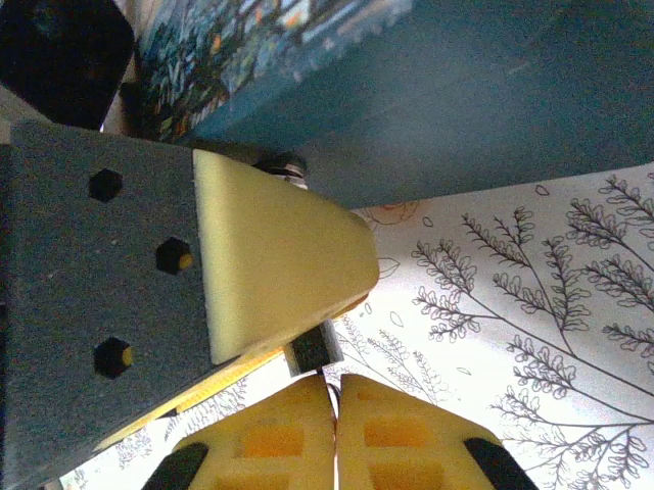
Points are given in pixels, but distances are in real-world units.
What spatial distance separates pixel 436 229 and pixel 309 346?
0.07 metres

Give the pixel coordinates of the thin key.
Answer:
(327, 378)

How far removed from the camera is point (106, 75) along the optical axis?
0.12 meters

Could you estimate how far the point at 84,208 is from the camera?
0.201ft

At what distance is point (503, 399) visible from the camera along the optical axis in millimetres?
118

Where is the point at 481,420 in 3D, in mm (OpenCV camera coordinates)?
(47, 54, 122)

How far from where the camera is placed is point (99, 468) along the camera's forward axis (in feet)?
1.04

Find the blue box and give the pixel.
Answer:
[460, 91]

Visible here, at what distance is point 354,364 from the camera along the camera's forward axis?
156 mm

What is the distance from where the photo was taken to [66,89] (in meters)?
0.11

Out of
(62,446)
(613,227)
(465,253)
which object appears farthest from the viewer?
(465,253)

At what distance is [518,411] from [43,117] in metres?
0.15

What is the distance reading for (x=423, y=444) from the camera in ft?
0.23

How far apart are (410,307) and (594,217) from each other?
2.48 inches

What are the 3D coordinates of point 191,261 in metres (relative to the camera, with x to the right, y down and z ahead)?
(-0.021, 0.003, 0.061)

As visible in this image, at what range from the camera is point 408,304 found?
0.14 metres

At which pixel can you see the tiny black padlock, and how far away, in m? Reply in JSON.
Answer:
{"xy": [312, 351], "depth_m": 0.093}

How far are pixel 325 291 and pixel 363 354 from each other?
90 millimetres

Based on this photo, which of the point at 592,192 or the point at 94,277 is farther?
the point at 592,192

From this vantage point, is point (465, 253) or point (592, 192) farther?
point (465, 253)
